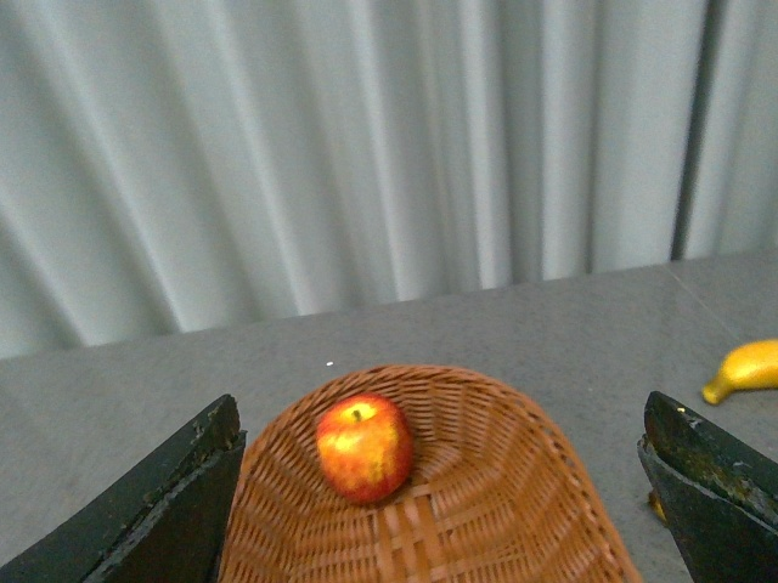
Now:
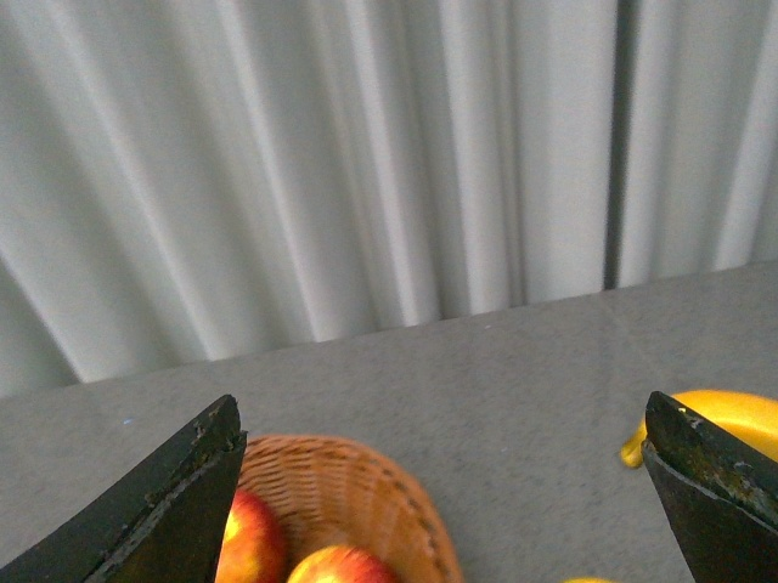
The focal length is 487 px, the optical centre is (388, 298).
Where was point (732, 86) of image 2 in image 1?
out of view
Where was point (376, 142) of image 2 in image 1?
[472, 114]
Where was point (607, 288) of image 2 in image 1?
[673, 260]
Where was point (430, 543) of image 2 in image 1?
[554, 444]
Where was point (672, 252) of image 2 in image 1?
[739, 226]
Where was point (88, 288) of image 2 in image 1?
[198, 244]
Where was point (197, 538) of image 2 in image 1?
on the gripper
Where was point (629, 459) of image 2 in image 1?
[710, 397]
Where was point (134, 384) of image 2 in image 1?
[234, 334]
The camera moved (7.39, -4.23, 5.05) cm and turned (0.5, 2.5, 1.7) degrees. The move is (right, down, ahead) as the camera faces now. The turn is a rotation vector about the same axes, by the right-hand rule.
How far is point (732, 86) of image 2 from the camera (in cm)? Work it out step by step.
Match in image 1: out of view, so can't triangulate
Estimated depth: about 48.0 cm
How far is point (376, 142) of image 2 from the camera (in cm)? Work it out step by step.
Match in image 1: (472, 114)
Lens distortion: small
Without the rotation = (472, 114) rotated by (-0.5, -2.5, -1.7) degrees = (445, 118)
Disparity in x = 445 - 376 = 69 px
Pixels from centre = 445 - 388 = 57 px
Depth = (focal length * move right - pixels from centre * move ahead) / disparity = (487 * 7.39 - 57 * 5.05) / 69 = (3598.93 - 287.85) / 69 = 3311.08 / 69 = 48.0 cm
